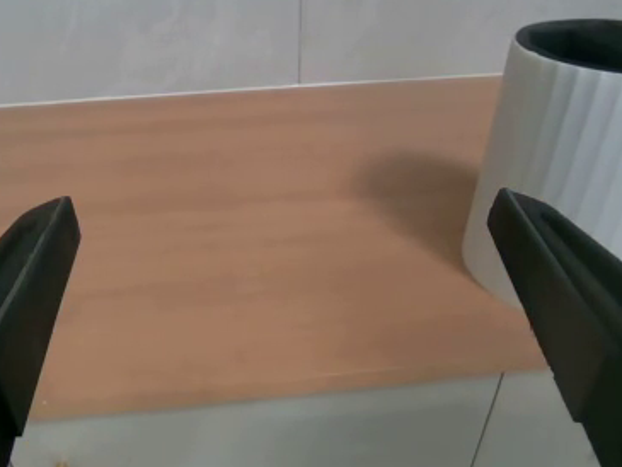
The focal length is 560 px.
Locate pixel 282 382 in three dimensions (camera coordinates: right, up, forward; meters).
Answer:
(-0.021, -0.104, 0.387)

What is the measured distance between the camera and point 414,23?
854mm

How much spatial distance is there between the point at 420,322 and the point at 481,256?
0.078 m

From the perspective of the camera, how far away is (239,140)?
691mm

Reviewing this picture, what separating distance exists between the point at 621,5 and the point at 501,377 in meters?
0.762

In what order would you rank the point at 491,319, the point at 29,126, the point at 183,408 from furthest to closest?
the point at 29,126 > the point at 491,319 > the point at 183,408

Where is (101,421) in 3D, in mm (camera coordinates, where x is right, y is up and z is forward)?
(-142, -128, 362)

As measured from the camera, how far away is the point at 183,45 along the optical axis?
0.791 metres

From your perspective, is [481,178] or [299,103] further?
[299,103]

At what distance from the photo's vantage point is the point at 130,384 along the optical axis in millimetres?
377

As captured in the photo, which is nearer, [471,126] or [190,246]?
[190,246]

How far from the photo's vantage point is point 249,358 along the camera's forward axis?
0.402 meters

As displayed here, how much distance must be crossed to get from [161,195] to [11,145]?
0.809 ft

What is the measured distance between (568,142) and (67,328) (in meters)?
0.378

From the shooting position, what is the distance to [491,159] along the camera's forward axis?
438mm

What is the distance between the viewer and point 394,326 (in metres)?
0.438

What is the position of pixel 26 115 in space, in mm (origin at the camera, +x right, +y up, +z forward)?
(-399, 167, 740)

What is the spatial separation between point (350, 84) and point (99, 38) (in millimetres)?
379

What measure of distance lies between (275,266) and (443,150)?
0.303 meters

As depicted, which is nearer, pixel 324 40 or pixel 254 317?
pixel 254 317

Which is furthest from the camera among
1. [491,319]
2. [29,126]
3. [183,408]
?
[29,126]

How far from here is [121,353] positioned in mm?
399

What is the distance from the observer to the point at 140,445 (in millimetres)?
391
